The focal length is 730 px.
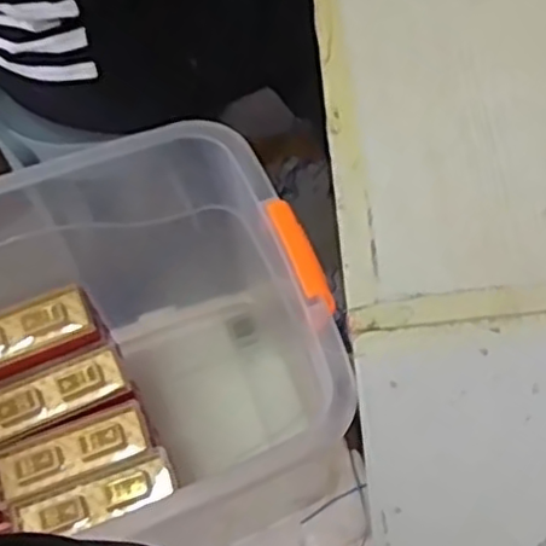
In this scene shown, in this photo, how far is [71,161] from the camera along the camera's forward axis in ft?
2.69

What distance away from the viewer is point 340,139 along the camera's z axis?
2.065 feet

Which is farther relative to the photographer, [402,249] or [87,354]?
[87,354]

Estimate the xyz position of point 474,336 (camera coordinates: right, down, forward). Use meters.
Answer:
(0.146, 0.046, 0.513)

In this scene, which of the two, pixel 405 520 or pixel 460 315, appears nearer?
pixel 405 520

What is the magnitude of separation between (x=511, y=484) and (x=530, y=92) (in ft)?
1.12

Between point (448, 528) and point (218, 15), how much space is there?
0.77 metres

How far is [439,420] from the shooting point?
0.48 m

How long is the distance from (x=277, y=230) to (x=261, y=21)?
0.46 metres

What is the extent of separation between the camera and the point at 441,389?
0.49m

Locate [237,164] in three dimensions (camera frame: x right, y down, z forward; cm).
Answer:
(-2.9, -10.2, 77.5)

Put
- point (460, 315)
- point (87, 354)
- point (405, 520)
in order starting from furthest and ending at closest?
point (87, 354), point (460, 315), point (405, 520)

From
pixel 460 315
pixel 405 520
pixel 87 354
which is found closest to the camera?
pixel 405 520

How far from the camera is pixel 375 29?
688mm

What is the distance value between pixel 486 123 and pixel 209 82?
530mm

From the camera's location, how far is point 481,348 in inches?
19.95

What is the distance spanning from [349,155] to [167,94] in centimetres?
48.0

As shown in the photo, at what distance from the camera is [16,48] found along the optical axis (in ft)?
3.19

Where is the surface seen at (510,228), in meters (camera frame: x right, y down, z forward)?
(0.184, -0.033, 0.558)

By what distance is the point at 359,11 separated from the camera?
70.4cm

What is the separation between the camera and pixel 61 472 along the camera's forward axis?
0.83 m

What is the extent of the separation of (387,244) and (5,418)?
53.8 cm
